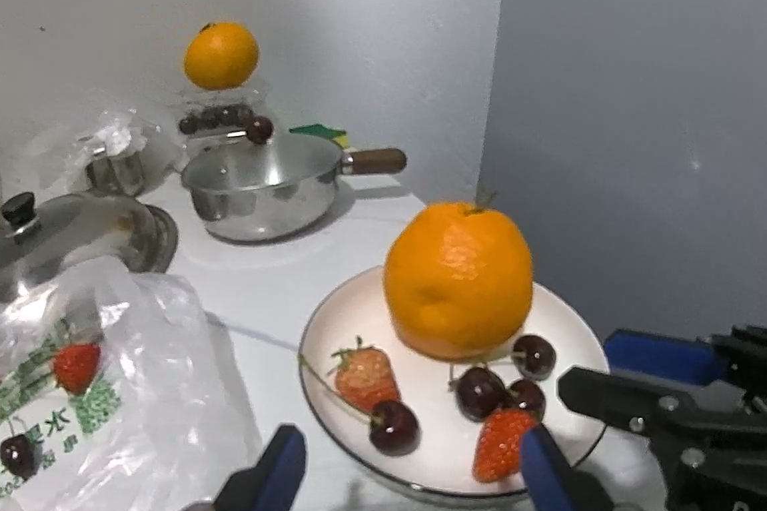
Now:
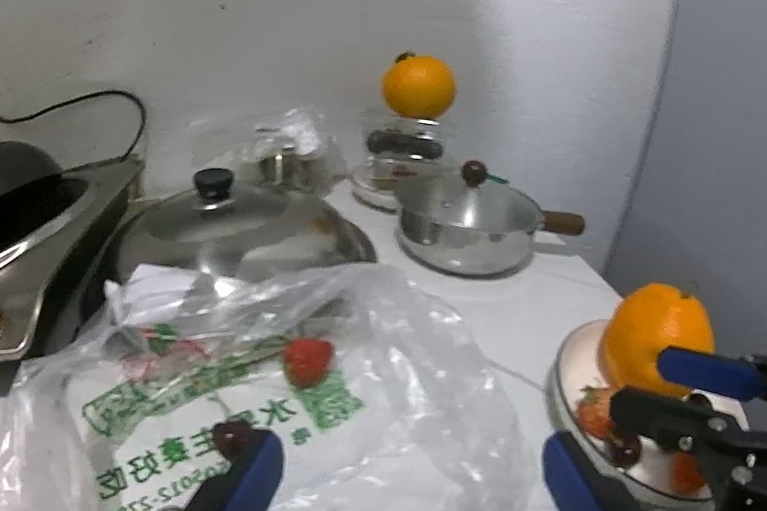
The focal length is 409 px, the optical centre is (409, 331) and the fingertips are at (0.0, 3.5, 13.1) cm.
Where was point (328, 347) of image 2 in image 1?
[94, 350]
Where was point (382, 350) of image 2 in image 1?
[131, 344]
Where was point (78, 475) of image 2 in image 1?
out of view
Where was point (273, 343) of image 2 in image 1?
[48, 355]
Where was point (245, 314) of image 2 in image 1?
[10, 333]
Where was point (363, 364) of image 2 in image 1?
[121, 361]
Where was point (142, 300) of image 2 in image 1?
out of view
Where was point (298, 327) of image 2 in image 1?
[66, 335]
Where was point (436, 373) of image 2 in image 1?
[162, 360]
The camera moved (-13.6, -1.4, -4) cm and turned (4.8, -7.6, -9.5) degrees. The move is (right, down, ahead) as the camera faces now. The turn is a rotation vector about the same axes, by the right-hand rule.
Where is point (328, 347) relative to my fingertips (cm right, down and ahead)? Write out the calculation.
Same point in image 1: (94, 350)
Lens distortion: too large to triangulate
Depth by eye ≈ 29.3 cm
Right of the camera = (x - centre x) · depth / focal length = (328 - 409) · 29.3 / 409 = -5.8 cm
Down from the camera = (y - centre y) · depth / focal length = (347 - 331) · 29.3 / 409 = 1.1 cm
From the fingertips = (right, down, depth) - fingertips = (-5.8, 1.1, 29.3) - (0.0, 3.5, 13.1) = (-5.8, -2.4, 16.2) cm
Between the fingers? no
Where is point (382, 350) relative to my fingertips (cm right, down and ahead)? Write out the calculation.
Same point in image 1: (131, 344)
Lens distortion: too large to triangulate
Depth by eye ≈ 26.4 cm
Right of the camera = (x - centre x) · depth / focal length = (382 - 409) · 26.4 / 409 = -1.7 cm
Down from the camera = (y - centre y) · depth / focal length = (350 - 331) · 26.4 / 409 = 1.2 cm
From the fingertips = (right, down, depth) - fingertips = (-1.7, 1.2, 26.4) - (0.0, 3.5, 13.1) = (-1.7, -2.3, 13.3) cm
Between the fingers? no
